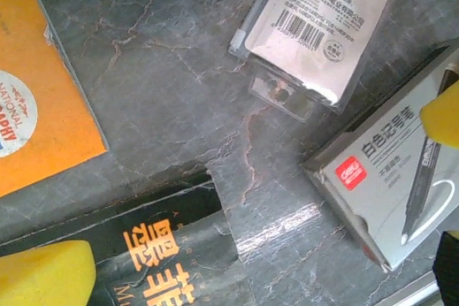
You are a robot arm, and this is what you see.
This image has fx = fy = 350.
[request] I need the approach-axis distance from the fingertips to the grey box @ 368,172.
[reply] About 10.9cm along the axis.
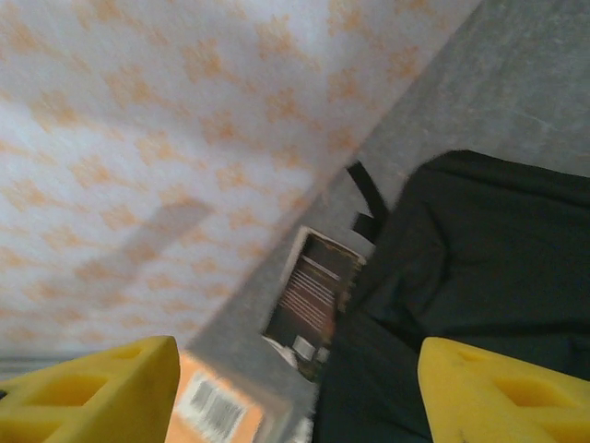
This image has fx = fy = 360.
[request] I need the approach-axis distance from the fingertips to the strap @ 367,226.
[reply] About 37.4cm along the axis.
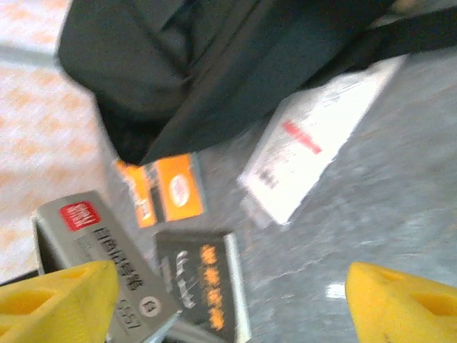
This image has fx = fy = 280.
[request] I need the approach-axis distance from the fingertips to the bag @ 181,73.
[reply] About 22.4cm along the axis.
